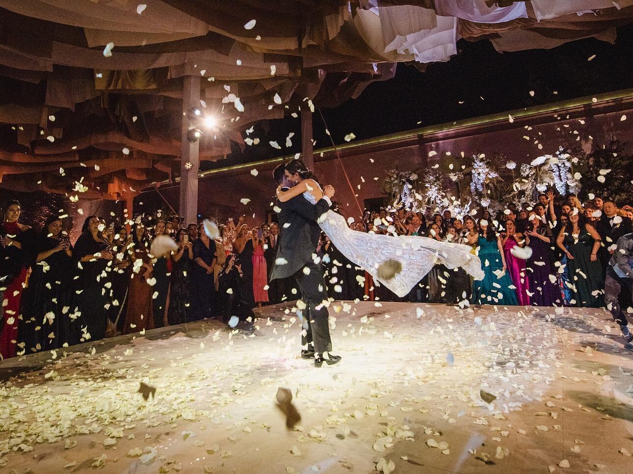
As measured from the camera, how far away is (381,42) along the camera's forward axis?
26.2ft

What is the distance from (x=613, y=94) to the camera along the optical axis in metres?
13.6

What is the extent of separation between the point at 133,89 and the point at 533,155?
13795mm

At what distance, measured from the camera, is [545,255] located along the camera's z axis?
24.8 feet

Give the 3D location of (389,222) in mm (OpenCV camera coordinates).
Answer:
(1927, -374, 10041)

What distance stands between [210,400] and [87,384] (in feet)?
4.29

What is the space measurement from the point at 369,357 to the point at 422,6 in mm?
6061

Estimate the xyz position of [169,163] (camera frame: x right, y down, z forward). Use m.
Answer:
(-6.68, -3.36, 17.33)

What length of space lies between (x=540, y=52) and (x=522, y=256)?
979 cm

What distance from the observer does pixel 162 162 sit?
16.8 metres

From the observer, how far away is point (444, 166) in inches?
635

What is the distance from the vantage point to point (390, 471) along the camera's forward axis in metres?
1.92

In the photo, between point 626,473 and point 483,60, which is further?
point 483,60

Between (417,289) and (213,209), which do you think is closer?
(417,289)

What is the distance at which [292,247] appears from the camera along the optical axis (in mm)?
3940

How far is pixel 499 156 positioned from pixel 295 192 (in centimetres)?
1362

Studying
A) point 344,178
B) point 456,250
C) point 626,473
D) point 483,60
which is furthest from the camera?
point 344,178

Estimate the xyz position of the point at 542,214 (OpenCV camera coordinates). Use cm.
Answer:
(464, -46, 787)

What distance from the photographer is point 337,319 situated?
6474 millimetres

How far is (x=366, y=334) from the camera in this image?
5.30 m

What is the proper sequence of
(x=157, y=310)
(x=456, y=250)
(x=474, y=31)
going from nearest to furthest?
(x=456, y=250) → (x=157, y=310) → (x=474, y=31)

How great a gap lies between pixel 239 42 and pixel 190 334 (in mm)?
6507
